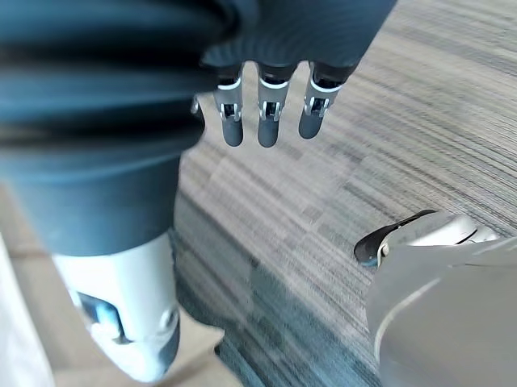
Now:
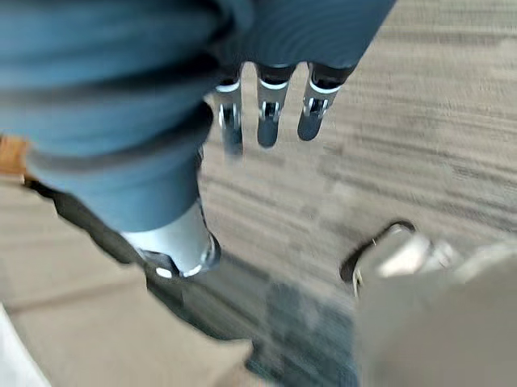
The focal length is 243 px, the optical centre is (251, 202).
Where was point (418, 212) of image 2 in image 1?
hidden
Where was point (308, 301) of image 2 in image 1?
[287, 296]
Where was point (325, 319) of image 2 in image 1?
[299, 315]
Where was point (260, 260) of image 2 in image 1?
[253, 246]
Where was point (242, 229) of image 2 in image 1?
[243, 212]
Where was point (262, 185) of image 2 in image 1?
[274, 175]
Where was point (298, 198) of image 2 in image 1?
[306, 198]
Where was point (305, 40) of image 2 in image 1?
on the gripper
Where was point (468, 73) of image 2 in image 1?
out of view
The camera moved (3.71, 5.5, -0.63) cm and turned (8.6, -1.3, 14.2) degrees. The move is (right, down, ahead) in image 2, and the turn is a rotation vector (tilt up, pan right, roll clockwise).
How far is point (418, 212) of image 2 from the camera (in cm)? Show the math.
In image 1: hidden, so can't triangulate
Depth ≈ 50.6 cm
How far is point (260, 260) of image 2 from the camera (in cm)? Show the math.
In image 1: (253, 246)
Lens distortion: small
With the camera's turn undone = (253, 246) rotated by (-8.6, 1.3, -14.2) degrees = (274, 282)
Parallax in y = 282 - 260 = 22 px
Pixels from centre = 282 - 202 = 80 px
Depth = (focal length · move down - pixels from centre · move ahead) / parallax = (243 · 5.5 - 80 · (-0.63)) / 22 = (1336.5 - (-50.4)) / 22 = 1386.9 / 22 = 63.0 cm
